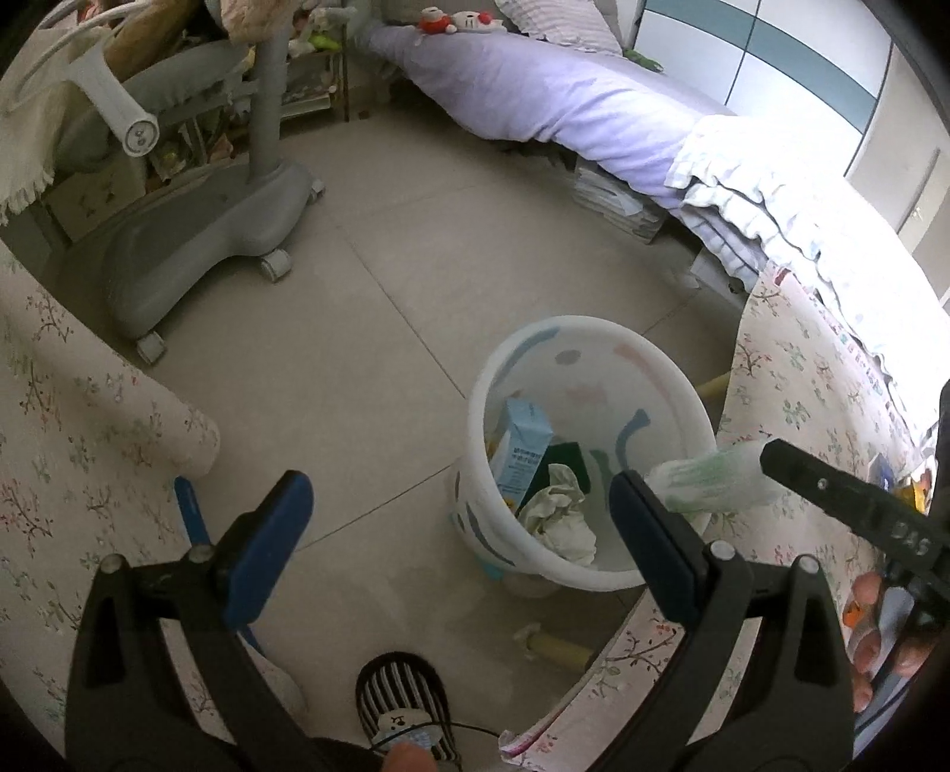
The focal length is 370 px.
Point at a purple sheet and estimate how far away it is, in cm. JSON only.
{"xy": [564, 101], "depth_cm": 59.9}
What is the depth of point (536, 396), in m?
0.322
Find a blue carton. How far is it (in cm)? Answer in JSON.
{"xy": [523, 440], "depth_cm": 26.9}
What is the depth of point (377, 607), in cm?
38.6
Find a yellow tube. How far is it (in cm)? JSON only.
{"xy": [553, 645], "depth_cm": 33.4}
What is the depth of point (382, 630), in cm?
37.0
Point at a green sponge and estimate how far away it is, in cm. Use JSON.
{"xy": [566, 458], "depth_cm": 35.0}
